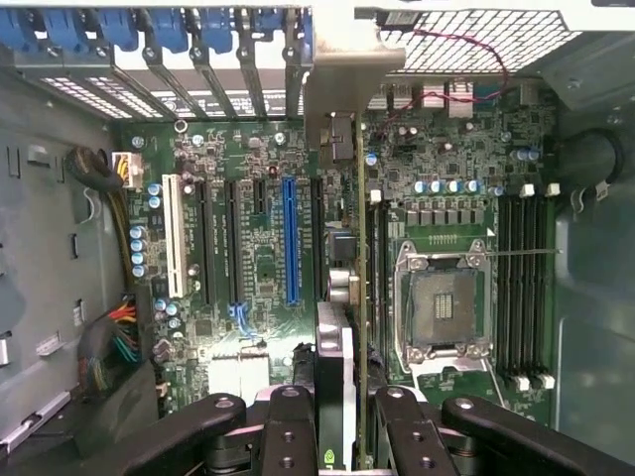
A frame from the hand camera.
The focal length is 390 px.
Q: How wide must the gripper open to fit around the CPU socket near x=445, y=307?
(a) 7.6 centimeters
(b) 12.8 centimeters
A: a
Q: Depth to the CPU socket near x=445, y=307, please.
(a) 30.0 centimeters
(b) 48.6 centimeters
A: a
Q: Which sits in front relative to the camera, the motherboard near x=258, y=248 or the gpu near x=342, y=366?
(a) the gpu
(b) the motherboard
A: a
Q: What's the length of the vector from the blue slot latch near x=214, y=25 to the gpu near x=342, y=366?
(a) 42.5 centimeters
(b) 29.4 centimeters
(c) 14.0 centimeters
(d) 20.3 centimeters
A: c
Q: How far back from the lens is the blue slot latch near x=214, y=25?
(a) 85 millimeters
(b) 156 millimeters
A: b
